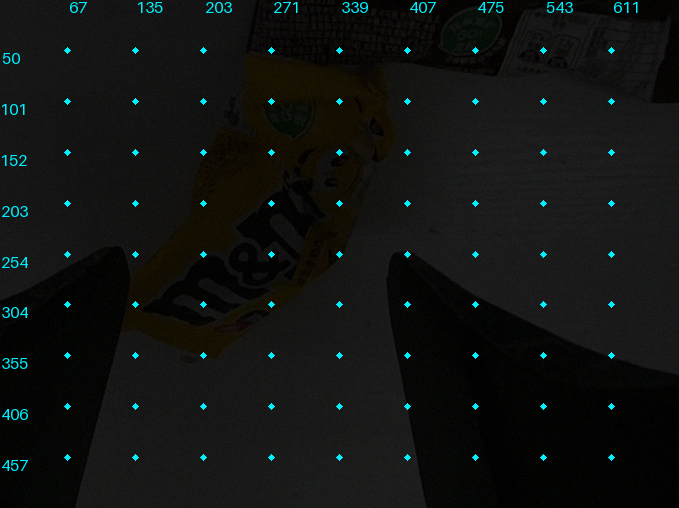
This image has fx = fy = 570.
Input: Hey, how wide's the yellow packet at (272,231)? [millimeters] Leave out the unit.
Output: 53
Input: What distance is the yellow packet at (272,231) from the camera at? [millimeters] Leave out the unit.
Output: 165
